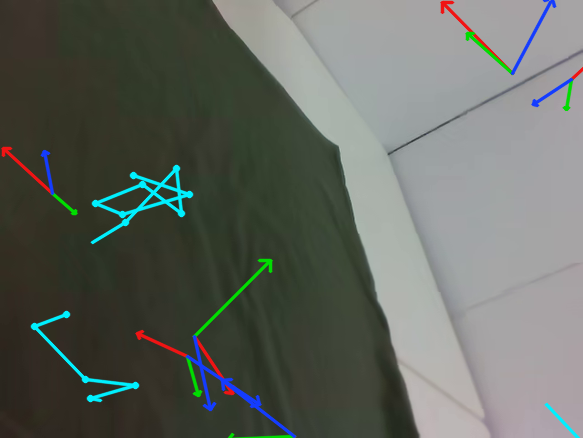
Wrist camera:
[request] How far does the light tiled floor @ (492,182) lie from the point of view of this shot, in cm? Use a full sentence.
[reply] The light tiled floor @ (492,182) is at a depth of 99.5 cm.
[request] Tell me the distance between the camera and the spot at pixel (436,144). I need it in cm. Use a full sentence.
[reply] Along the camera's viewing axis, the spot at pixel (436,144) is 109.6 cm out.
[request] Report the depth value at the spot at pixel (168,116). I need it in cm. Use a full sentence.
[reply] The spot at pixel (168,116) has a depth from the camera of 38.4 cm.
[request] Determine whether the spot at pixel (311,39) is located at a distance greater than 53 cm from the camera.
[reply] yes
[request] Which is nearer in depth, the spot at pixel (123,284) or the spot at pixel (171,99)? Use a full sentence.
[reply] Of the spot at pixel (123,284) and the spot at pixel (171,99), the lower depth value goes to the spot at pixel (123,284).
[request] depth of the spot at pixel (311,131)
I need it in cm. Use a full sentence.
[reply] The spot at pixel (311,131) lies at roughly 68.6 cm from the camera.
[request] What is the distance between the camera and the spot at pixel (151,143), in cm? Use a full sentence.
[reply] The spot at pixel (151,143) has a depth from the camera of 34.9 cm.
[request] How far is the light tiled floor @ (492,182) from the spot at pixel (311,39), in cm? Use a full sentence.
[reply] A straight line from the light tiled floor @ (492,182) to the spot at pixel (311,39) would be 40.5 cm long.
